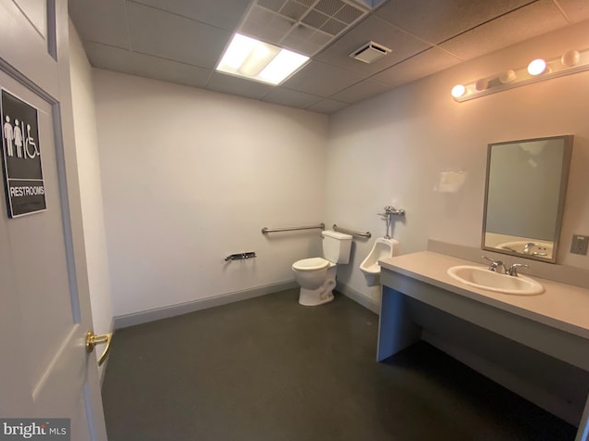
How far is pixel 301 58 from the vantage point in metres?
1.91

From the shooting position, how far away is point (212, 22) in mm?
1460

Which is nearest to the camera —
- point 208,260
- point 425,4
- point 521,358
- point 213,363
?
point 425,4

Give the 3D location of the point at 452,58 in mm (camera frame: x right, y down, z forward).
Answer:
(1147, -1177, 1780)

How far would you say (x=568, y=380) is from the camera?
4.48ft

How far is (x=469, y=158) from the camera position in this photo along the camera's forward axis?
6.06 feet

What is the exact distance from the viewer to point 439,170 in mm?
2040

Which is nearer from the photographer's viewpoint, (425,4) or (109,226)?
(425,4)

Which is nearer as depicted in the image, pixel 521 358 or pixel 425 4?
pixel 425 4

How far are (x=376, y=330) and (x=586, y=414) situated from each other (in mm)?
1434

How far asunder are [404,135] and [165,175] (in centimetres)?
229

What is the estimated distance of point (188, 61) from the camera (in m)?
1.90

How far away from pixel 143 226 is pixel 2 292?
7.15 ft

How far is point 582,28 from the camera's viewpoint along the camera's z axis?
4.40 feet

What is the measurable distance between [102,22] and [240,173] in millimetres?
1536

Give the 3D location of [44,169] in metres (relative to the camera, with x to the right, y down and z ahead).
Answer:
(-0.56, -0.12, 0.56)

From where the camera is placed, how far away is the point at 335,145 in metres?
3.13

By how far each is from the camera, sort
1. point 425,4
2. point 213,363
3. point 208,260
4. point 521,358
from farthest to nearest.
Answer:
point 208,260 → point 213,363 → point 521,358 → point 425,4

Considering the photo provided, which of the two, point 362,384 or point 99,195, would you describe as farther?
point 99,195

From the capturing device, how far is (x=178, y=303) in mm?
2559

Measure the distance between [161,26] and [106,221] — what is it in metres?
1.62

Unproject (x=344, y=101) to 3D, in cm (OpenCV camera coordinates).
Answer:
(55, -131, 270)

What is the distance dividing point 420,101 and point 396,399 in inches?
90.8
